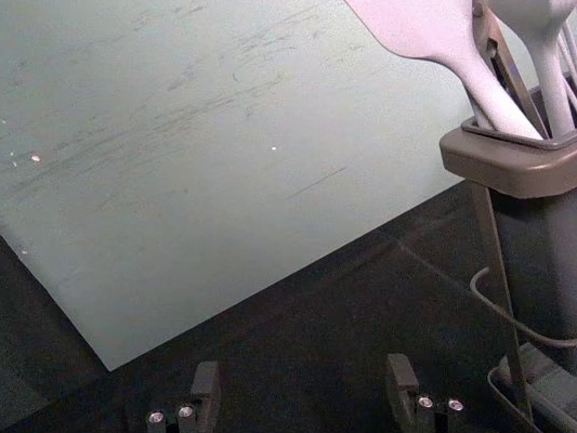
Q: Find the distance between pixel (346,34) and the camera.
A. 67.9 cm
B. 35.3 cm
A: A
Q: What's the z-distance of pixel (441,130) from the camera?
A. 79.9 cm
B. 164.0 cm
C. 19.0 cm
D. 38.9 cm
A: A
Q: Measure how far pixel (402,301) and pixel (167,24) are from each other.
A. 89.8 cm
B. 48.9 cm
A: B
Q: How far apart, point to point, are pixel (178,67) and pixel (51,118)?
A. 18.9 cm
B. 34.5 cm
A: A
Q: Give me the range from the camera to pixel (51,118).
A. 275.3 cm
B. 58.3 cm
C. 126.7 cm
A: B
